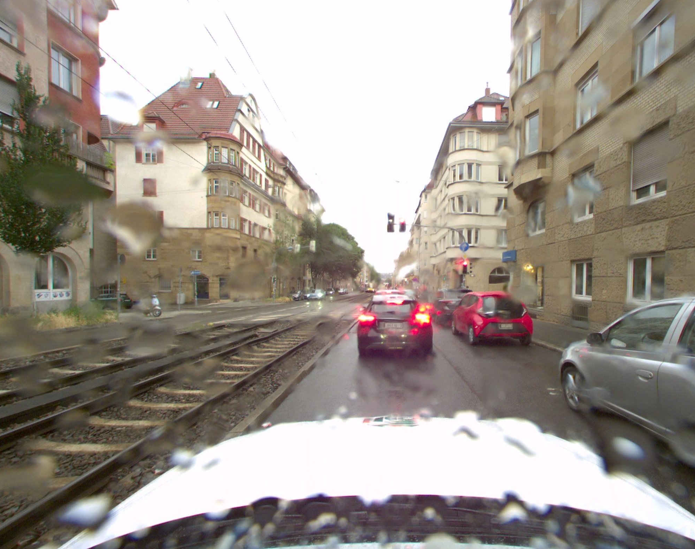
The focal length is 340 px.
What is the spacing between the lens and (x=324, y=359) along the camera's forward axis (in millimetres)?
7638

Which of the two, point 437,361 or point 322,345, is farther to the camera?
point 322,345

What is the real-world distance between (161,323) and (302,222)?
4757cm

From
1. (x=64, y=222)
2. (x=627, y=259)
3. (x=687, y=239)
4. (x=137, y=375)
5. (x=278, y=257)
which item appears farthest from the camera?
(x=278, y=257)

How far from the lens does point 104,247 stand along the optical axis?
4014 centimetres

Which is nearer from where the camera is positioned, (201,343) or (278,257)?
(201,343)

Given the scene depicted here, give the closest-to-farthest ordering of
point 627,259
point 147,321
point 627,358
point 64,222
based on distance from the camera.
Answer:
1. point 627,358
2. point 627,259
3. point 64,222
4. point 147,321

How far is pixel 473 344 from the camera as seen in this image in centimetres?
880

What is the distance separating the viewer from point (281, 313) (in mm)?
20964

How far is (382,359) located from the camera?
7453mm

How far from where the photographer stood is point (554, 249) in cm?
1292

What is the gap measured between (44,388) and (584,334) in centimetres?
776

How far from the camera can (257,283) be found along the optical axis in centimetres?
4430

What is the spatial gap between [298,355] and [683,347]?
7079mm

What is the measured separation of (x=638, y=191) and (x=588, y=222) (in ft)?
5.75

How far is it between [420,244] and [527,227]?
43996 mm

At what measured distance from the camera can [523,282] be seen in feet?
52.9

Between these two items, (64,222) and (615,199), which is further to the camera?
(64,222)

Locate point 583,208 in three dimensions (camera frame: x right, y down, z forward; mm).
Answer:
(8844, -2446, 11856)

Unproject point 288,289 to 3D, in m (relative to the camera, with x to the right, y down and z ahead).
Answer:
(-9.31, 2.43, 56.63)

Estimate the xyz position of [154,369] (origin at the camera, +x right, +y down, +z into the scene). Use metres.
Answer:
(-3.61, 1.80, 6.84)

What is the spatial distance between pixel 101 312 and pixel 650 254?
20038 millimetres

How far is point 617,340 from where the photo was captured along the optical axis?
10.9 ft
